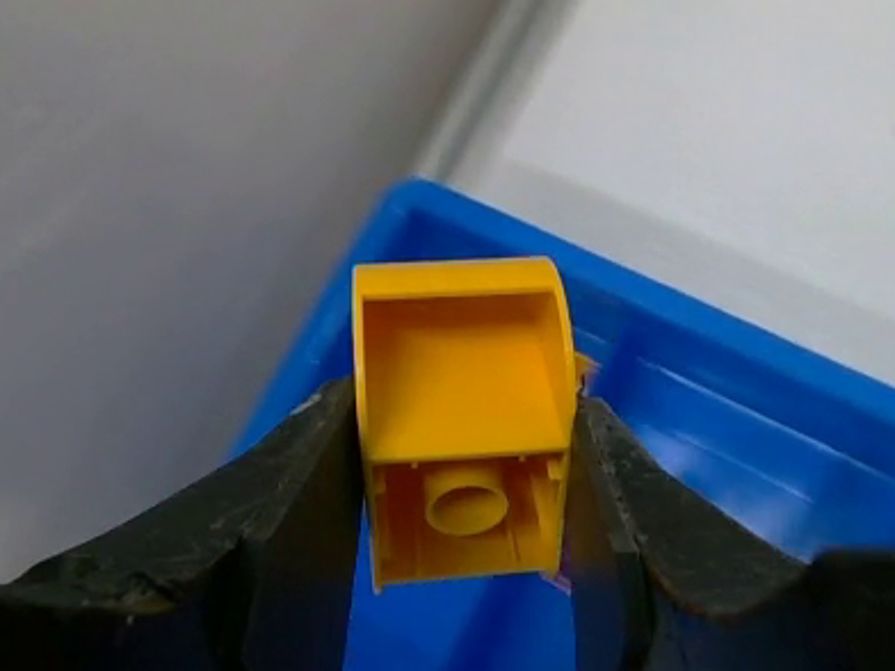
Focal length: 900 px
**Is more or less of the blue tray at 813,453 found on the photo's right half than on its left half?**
more

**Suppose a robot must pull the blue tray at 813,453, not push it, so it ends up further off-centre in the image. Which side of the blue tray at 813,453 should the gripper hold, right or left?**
right

